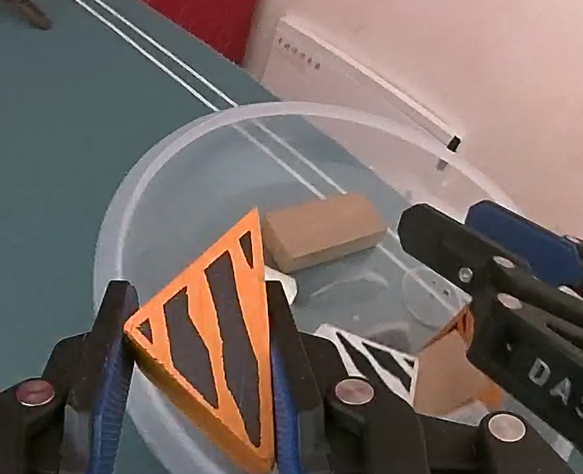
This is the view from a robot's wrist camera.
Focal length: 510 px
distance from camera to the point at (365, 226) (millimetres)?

257 mm

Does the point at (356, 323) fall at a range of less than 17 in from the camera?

yes

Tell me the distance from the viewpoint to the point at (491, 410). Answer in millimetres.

198 mm

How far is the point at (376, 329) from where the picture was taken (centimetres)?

23.6 cm

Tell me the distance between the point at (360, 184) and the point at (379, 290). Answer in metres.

0.071 m

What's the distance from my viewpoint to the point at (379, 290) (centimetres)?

25.2 cm

